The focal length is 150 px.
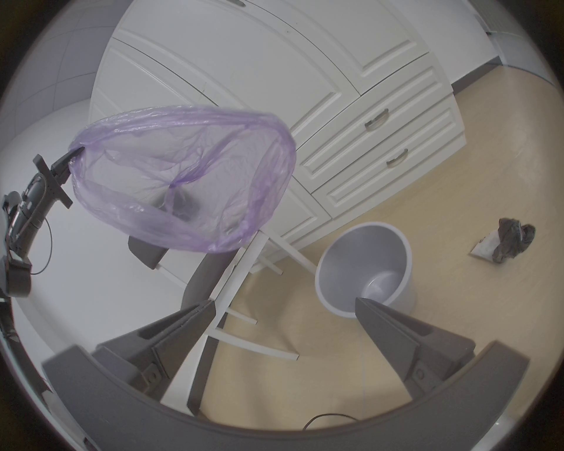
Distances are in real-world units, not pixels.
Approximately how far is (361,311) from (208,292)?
0.357 metres

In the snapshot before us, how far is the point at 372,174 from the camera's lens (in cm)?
56.9

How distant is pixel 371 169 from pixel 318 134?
264mm

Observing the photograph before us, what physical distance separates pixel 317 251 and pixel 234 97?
80.1 centimetres

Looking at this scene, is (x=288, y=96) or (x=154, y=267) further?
(x=154, y=267)

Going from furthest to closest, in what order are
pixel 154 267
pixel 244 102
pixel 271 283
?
pixel 271 283, pixel 154 267, pixel 244 102

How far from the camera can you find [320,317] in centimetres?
52.6

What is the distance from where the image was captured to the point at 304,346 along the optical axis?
19.14 inches

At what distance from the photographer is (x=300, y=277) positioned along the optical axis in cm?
76.8

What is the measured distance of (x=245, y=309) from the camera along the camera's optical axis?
36.58 inches

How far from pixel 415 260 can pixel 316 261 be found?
0.458 m

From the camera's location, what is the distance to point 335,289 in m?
0.382

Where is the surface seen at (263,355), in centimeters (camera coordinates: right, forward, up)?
(-8.5, 57.4, -60.5)

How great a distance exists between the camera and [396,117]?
0.401m

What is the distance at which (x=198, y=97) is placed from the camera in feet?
1.451

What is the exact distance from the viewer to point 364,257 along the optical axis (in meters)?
0.418

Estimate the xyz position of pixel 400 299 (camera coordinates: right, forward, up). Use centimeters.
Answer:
(20.9, 20.9, -12.8)

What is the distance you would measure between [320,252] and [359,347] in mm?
485

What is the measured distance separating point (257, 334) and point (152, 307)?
689 mm

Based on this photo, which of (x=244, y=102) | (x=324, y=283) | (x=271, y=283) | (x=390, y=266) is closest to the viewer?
(x=324, y=283)

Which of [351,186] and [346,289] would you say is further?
[351,186]

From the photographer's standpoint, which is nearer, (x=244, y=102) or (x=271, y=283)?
(x=244, y=102)

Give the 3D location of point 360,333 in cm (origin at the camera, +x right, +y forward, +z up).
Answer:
(24.7, 38.1, -33.7)
